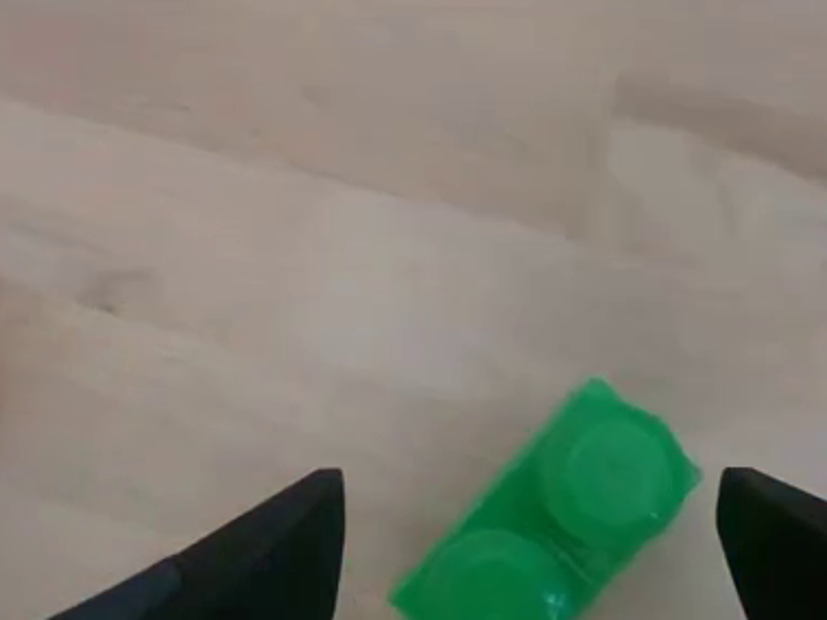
Input: how much do i slide the jaws over and up or down so they're lined up on the small green block
(in mm) Tell me briefly.
Output: Slide 4 millimeters right and 16 millimeters down.
Input: If I'm looking through this camera, how far away is the small green block, in mm? Tell me briefly.
Output: About 125 millimeters.
